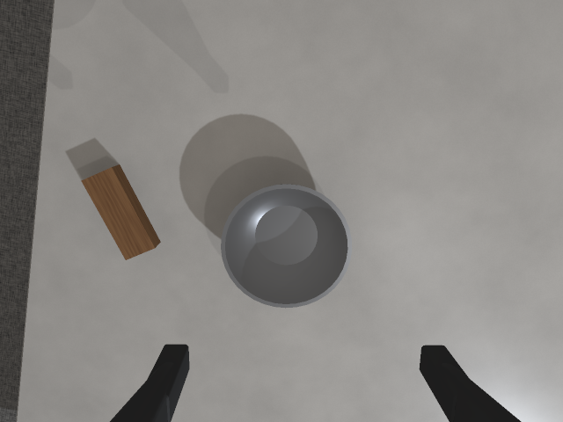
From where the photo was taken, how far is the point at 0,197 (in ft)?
3.797

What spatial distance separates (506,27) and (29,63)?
3.850 ft

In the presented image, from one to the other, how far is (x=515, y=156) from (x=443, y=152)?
0.053 meters

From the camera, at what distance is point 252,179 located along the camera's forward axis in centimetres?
30.1

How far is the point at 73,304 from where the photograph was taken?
330mm

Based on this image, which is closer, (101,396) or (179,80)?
(179,80)

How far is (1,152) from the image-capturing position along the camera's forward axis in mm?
1124

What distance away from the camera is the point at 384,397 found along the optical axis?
349 millimetres

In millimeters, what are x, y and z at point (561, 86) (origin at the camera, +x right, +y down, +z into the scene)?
(198, -88, 281)

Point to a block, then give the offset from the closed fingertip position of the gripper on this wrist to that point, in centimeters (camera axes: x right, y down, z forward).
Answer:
(121, 212), offset (-12.6, -4.7, 16.3)

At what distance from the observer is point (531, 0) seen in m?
0.268

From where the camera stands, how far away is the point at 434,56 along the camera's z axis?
0.910ft

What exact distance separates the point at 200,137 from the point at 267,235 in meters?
0.089

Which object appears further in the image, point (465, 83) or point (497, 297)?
point (497, 297)

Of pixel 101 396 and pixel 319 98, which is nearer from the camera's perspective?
pixel 319 98

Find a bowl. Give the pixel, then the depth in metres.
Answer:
(286, 245), 0.310 metres

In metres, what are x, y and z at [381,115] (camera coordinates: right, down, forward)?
(0.072, -0.069, 0.288)

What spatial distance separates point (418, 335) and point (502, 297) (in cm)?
7.4

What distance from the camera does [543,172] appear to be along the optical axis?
0.297 metres
